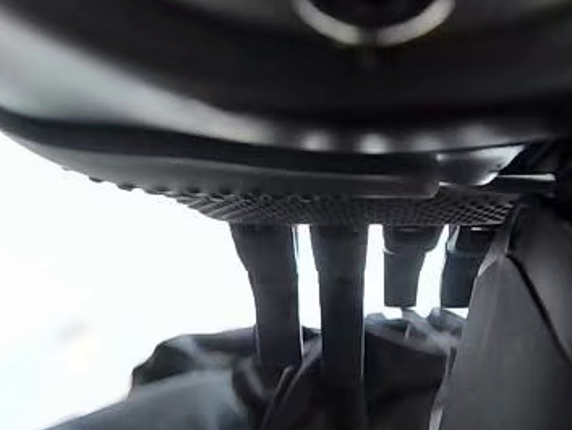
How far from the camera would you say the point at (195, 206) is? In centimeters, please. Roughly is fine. 9
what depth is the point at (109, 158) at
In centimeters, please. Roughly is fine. 7
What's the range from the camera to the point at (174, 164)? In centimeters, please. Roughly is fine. 7
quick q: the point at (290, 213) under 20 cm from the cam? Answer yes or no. yes
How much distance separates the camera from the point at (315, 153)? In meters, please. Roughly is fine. 0.06
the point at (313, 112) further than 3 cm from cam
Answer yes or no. yes
